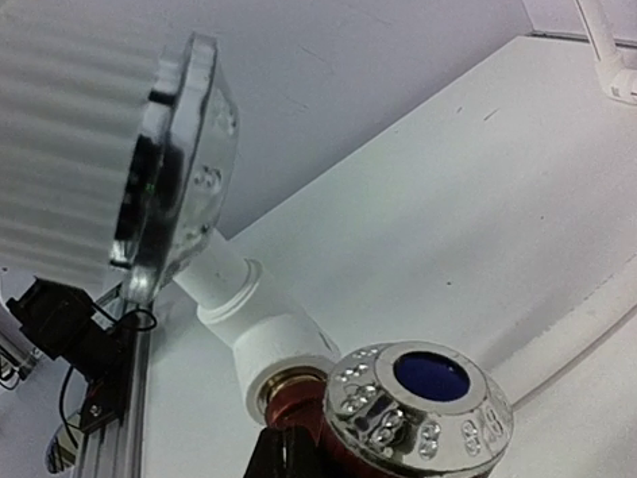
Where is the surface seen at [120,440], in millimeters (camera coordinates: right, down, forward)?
(-204, 217, 430)

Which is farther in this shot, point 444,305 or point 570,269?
point 444,305

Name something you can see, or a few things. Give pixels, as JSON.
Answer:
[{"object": "white ribbed tap handle", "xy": [42, 153]}]

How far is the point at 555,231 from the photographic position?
345 mm

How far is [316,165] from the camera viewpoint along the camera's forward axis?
685 mm

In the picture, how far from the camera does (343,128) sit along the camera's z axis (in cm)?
67.2

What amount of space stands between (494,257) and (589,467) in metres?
0.196

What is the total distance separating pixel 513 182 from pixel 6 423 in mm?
799

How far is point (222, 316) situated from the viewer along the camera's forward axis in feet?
0.581

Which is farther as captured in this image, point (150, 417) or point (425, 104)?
point (425, 104)

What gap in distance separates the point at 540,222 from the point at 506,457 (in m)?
0.202

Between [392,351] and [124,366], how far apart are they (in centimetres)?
51.2

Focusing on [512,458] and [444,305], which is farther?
[444,305]

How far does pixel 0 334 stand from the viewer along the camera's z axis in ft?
2.215

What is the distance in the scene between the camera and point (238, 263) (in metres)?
0.179

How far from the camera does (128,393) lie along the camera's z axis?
0.484 meters

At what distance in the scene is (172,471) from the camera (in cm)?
37.0

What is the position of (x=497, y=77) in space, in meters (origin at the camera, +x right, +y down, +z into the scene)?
(0.254, -0.221, 0.593)
